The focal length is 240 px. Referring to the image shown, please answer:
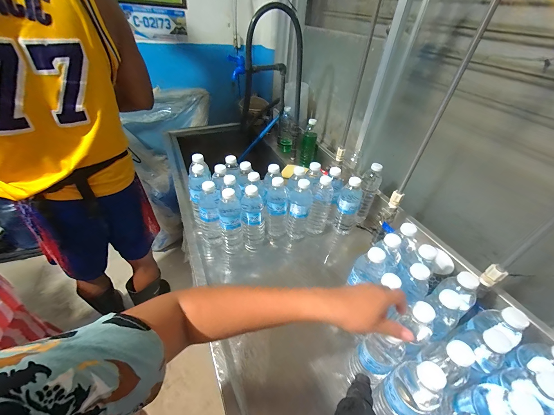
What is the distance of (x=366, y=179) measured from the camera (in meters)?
0.73

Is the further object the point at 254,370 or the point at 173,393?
the point at 173,393

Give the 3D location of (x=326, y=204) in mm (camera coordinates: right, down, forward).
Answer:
(147, -9, 702)

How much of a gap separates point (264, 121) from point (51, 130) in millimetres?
948

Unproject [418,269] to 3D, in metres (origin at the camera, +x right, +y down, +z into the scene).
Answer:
(0.260, 0.114, 0.439)

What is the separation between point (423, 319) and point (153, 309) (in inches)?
15.42

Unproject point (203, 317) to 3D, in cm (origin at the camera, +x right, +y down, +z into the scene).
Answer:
(-9.7, 14.5, 31.4)

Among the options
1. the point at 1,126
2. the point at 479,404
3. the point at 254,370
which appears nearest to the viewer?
the point at 479,404

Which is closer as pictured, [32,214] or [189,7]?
[32,214]

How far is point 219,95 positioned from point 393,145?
1098 mm

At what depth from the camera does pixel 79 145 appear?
0.65m

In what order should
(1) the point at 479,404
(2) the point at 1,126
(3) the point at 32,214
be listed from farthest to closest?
(3) the point at 32,214 → (2) the point at 1,126 → (1) the point at 479,404

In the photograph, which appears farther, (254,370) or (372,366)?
(254,370)

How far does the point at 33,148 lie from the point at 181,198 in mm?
392

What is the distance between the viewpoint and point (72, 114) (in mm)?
599

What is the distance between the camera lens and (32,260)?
1.49 m

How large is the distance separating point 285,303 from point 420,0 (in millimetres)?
840

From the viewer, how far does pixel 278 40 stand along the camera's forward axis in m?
1.27

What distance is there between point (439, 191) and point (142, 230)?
111.2 centimetres

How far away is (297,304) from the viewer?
31.7 cm

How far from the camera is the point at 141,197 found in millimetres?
925

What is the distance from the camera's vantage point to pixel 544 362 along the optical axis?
0.35 meters

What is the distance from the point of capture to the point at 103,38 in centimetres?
59.9
